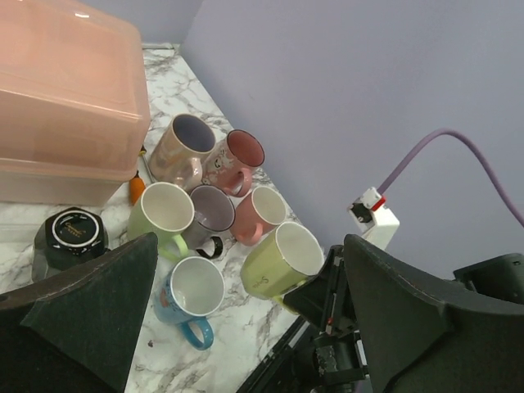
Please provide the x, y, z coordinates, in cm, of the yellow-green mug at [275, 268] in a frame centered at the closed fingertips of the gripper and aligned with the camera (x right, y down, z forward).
(2.0, 6.7, 25.6)
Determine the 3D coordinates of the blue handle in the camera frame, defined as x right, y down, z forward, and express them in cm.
(-8.5, 16.3, 42.5)
